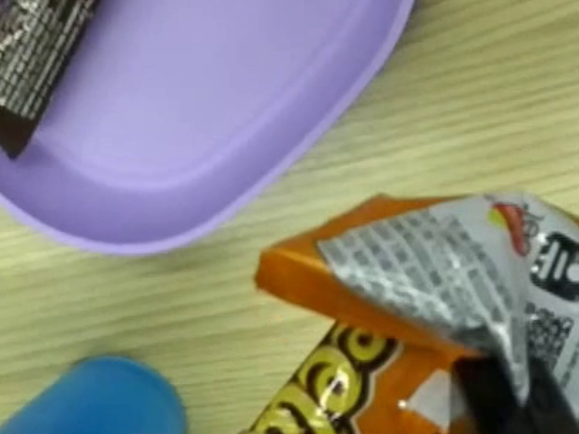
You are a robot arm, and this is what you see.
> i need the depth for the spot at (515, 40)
361 mm
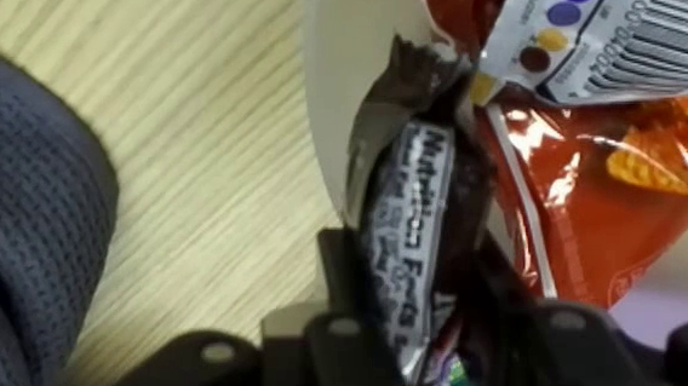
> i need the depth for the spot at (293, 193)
294 mm
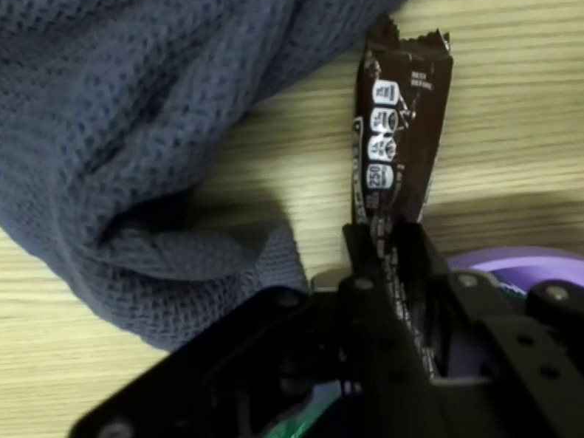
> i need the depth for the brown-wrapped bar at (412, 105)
162 mm
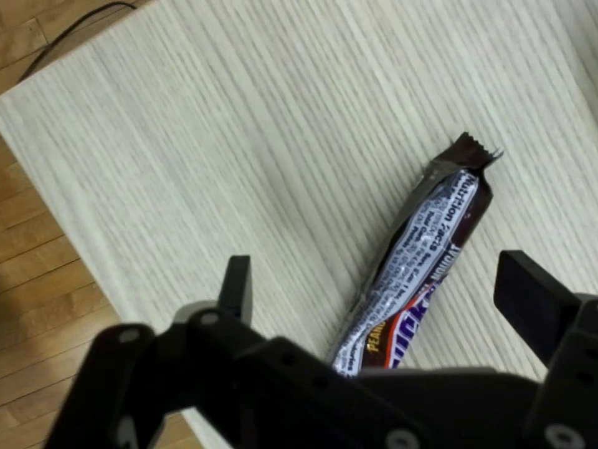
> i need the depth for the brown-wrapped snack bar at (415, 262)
183 mm
